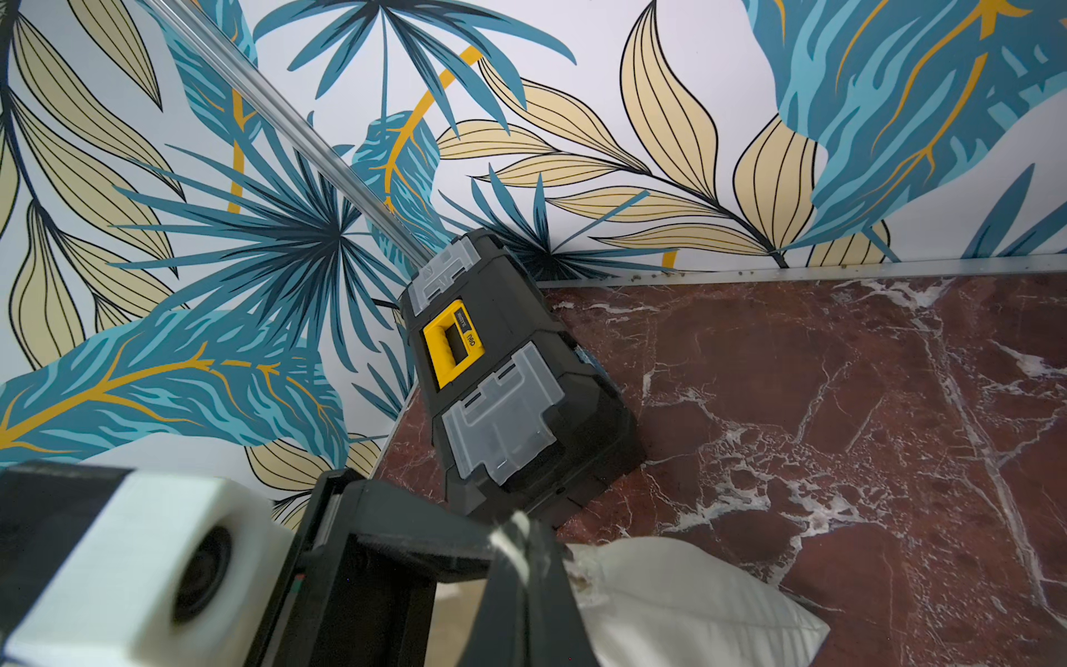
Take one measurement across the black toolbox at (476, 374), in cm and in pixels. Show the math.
Physical span ~ 40.0 cm
Opposite edges: (408, 286), (580, 508)
Span in pixels = sqrt((580 - 408)**2 + (508 - 286)**2) = 281 px
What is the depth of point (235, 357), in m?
0.590
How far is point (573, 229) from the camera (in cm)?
61.5
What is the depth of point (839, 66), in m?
0.333
